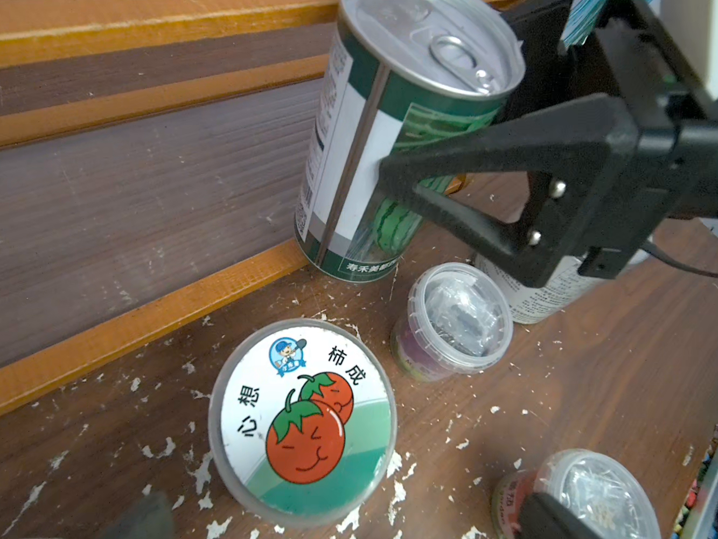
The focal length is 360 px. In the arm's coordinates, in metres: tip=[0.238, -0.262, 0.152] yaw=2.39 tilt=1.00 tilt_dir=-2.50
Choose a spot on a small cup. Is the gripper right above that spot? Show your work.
Small cup: pixel (453, 329)
Going straight down, the gripper lands at: (305, 516)
Error right in the picture ≈ 0.094 m
Error up in the picture ≈ 0.097 m
Picture right, in the arm's axes = (cos(yaw), sin(yaw)) = (cos(2.39), sin(2.39)) = (-0.731, 0.683)
Picture up, in the arm's axes = (-sin(yaw), cos(yaw)) = (-0.683, -0.731)
Move = error right × picture right + error up × picture up = 0.094 × (-0.731, 0.683) + 0.097 × (-0.683, -0.731) = (-0.135, -0.007) m
Goal = tip + move = (0.238, -0.262) + (-0.135, -0.007) = (0.103, -0.269) m
Distance to move = √((-0.135)² + (-0.007)²) = 0.135 m
Lined up (within 0.02 m)? 0.135 ≥ 0.02, so no
